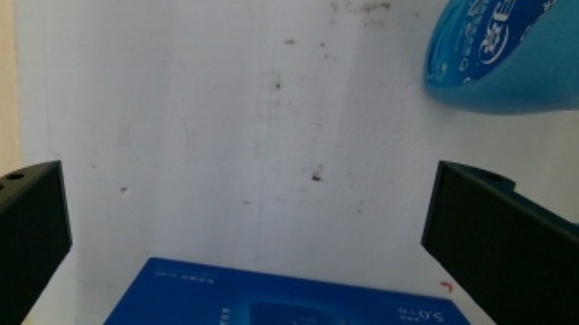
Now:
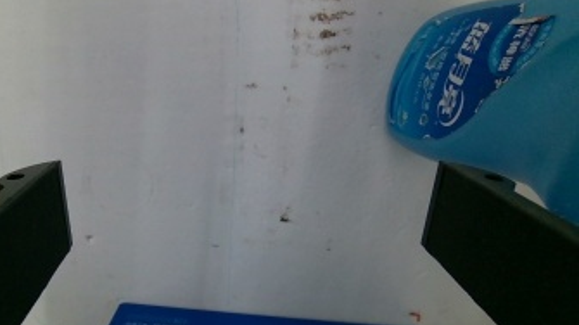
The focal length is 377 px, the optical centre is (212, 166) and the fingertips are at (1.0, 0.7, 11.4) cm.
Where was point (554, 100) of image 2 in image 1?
out of view
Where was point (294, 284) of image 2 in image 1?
[324, 245]
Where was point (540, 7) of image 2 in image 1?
out of view
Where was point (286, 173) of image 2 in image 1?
[320, 131]
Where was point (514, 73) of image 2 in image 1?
out of view
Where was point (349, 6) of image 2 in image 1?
out of view
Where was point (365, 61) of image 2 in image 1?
[404, 19]
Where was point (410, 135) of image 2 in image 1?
[449, 85]
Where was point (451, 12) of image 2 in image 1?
out of view
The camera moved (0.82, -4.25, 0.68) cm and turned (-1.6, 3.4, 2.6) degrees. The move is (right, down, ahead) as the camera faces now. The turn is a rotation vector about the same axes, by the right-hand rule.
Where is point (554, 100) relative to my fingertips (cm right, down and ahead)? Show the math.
In image 1: out of view, so can't triangulate
Depth ≈ 12.8 cm
Right of the camera ≈ 11.8 cm
Down from the camera ≈ -2.3 cm
Offset = (right, down, depth) − fingertips = (11.8, -2.3, 12.8) − (1.0, 0.7, 11.4) = (10.8, -3.0, 1.4) cm
Between the fingers? no
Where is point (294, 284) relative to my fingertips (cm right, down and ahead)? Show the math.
In image 1: (324, 245)
Lens distortion: small
Without the rotation = (324, 245) rotated by (1.6, -3.4, -2.6) degrees = (303, 228)
Disparity in y = 228 − 284 = -56 px
Pixels from centre = 228 − 166 = 62 px
Depth = (focal length × move down − pixels from centre × move ahead) ÷ disparity = (377 × (-4.25) − 62 × 0.68) ÷ (-56) = (-1602.25 − 42.16) ÷ (-56) = -1644.41 ÷ (-56) = 29.4 cm
Right of the camera = (x − centre x) × depth ÷ focal length = (294 − 212) × 29.4 ÷ 377 = 6.4 cm
Down from the camera = (y − centre y) × depth ÷ focal length = (284 − 166) × 29.4 ÷ 377 = 9.2 cm
Offset = (right, down, depth) − fingertips = (6.4, 9.2, 29.4) − (1.0, 0.7, 11.4) = (5.4, 8.5, 18.0) cm
Between the fingers? no
